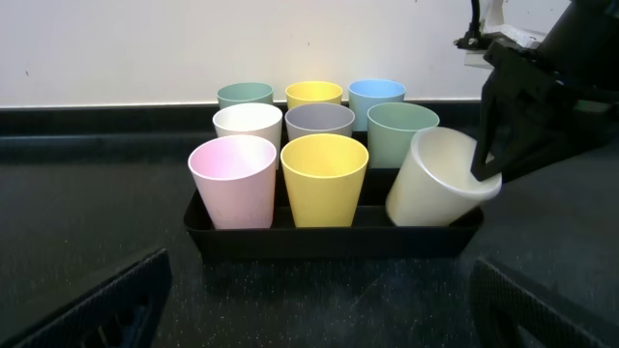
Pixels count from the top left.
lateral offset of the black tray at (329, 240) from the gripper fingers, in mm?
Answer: 13 millimeters right
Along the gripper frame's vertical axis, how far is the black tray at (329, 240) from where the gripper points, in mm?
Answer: 99 millimeters down
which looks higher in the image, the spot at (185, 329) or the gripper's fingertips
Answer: the gripper's fingertips
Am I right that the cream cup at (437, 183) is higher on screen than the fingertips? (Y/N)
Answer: Y
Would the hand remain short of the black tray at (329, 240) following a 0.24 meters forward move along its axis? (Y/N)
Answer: N
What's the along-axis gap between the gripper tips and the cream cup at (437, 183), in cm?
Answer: approx. 15.1 centimeters
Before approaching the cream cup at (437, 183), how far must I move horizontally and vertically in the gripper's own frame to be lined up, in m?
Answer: 0.095 meters right, 0.040 meters down
